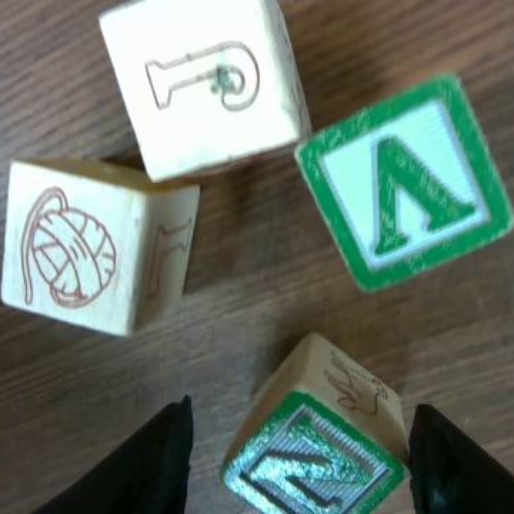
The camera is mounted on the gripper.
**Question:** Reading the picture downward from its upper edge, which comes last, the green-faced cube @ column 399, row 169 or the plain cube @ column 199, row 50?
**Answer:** the green-faced cube

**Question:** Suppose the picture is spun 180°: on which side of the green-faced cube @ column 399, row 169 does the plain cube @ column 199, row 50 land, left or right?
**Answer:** right

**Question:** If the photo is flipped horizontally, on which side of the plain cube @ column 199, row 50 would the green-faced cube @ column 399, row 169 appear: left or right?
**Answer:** left

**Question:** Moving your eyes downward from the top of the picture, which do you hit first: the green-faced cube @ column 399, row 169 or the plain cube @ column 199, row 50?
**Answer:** the plain cube

